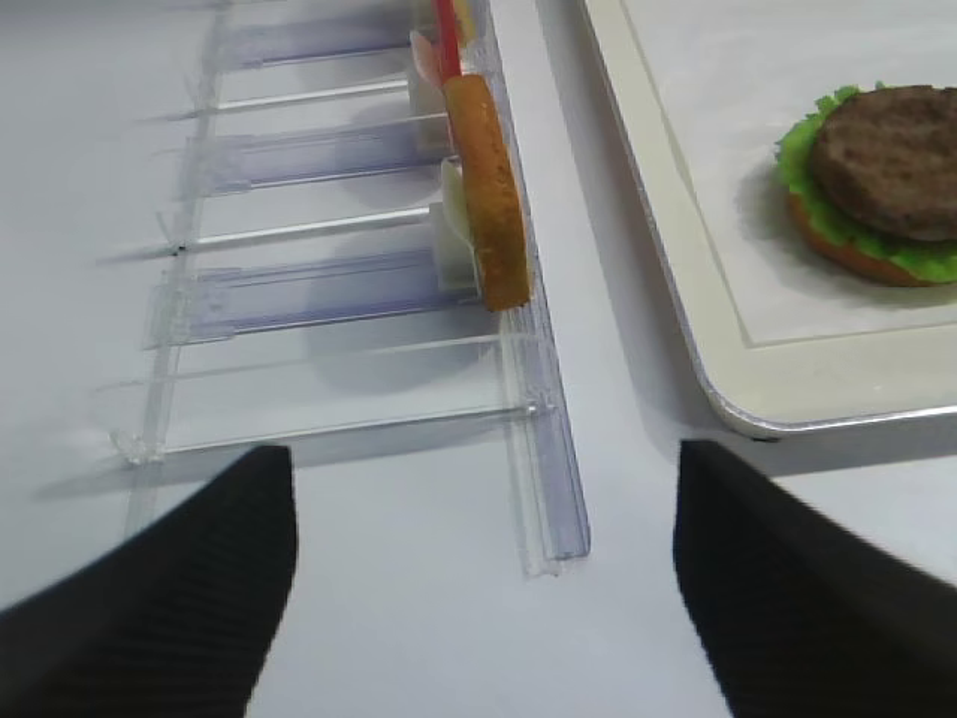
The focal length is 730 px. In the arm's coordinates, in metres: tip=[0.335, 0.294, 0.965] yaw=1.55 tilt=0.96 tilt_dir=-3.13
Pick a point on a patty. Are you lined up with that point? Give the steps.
Patty: at (882, 160)
Spot straight below the gripper: (501, 663)
Offset right in the image ≈ 0.169 m
Offset up in the image ≈ 0.190 m
Image right, in the arm's axes = (cos(yaw), sin(yaw)) = (cos(1.55), sin(1.55)) = (0.021, 1.000)
Image up, in the arm's axes = (-sin(yaw), cos(yaw)) = (-1.000, 0.021)
Move = offset right × image right + offset up × image up = 0.169 × (0.021, 1.000) + 0.190 × (-1.000, 0.021) = (-0.186, 0.173) m
Goal = tip + move = (0.335, 0.294) + (-0.186, 0.173) = (0.149, 0.467) m
Distance to move = √((-0.186)² + 0.173²) = 0.254 m
Lined up (within 0.02 m)? 0.254 ≥ 0.02, so no
